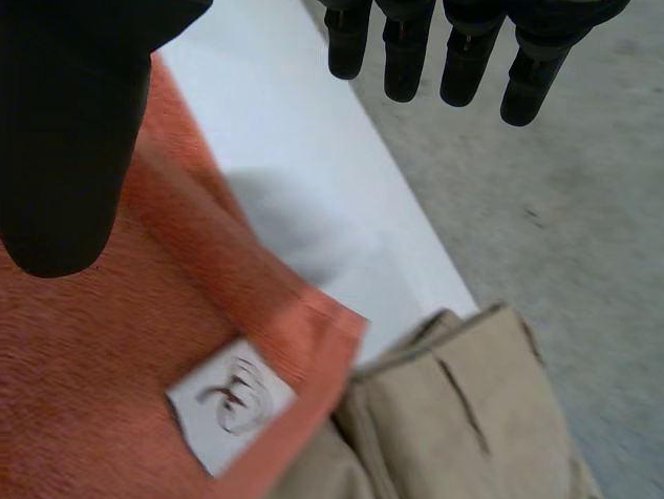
Check whether the distance from the camera to the spot at x=376, y=157 exceeds 9 in. Return a boolean.
Answer: True
please estimate depth for the spot at x=613, y=434
Answer in inches. Roughly is fine.
Answer: Roughly 19 in
What depth does the camera see the spot at x=344, y=415 at (inches)? Roughly is fine.
Answer: Roughly 7 in
What is the direct line distance between the spot at x=466, y=382 and the spot at x=376, y=157 (inches)? Roughly is fine.
Answer: Roughly 13 in
What depth does the camera see the spot at x=496, y=124 at (inches)? Roughly is fine.
Answer: Roughly 18 in
How far does the camera sit from the spot at x=451, y=353 (inches)? Roughly is fine.
Answer: Roughly 8 in
Is it more than 5 in from the camera to the spot at x=466, y=382? Return a boolean.
Answer: True
From where this photo was taken, how far away is the spot at x=486, y=381 (inches)? Roughly is fine.
Answer: Roughly 9 in
